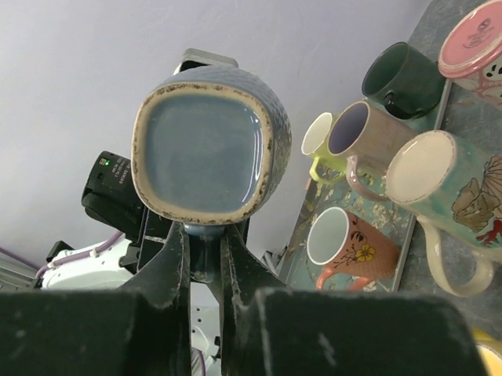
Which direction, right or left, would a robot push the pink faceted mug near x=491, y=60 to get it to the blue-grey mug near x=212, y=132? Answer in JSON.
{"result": "left"}

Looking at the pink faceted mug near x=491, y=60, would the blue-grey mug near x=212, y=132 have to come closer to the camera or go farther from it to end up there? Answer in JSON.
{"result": "farther"}

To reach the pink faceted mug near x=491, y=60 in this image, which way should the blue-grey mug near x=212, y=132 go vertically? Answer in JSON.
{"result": "up"}

